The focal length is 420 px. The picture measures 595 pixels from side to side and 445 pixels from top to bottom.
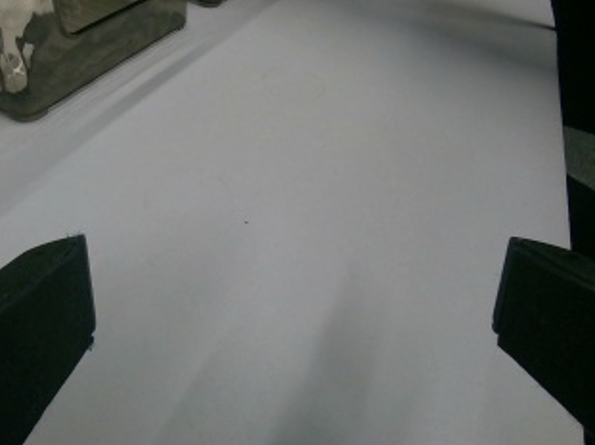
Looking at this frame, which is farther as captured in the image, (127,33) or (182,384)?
(127,33)

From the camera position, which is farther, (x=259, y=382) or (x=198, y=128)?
(x=198, y=128)

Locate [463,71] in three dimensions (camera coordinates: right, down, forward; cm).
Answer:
(12.3, -11.3, 32.2)

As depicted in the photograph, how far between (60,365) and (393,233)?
0.505 feet

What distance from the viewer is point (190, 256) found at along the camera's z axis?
166 mm

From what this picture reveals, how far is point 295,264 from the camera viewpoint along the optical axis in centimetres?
17.5

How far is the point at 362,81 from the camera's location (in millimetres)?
286

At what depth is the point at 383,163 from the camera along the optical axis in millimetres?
231

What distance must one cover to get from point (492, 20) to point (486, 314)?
0.33 m

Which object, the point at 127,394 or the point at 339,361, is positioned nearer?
the point at 127,394

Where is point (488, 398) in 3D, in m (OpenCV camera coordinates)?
(0.068, 0.063, 0.154)

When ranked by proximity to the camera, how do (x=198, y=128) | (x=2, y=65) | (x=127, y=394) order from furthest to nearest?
(x=198, y=128), (x=2, y=65), (x=127, y=394)

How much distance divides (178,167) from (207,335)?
0.09m

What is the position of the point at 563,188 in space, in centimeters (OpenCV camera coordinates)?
(14.8, -1.9, 24.7)

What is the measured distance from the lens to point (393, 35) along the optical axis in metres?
0.34

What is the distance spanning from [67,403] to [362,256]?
0.12 meters

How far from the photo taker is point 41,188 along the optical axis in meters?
0.17

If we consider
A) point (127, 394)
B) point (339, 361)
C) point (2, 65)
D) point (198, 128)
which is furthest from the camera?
point (198, 128)

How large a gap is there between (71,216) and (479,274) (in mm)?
179

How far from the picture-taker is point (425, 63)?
319 millimetres

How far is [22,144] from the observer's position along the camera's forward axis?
0.613 feet

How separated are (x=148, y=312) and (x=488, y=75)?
0.30m

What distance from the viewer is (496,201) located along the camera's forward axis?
0.749 ft
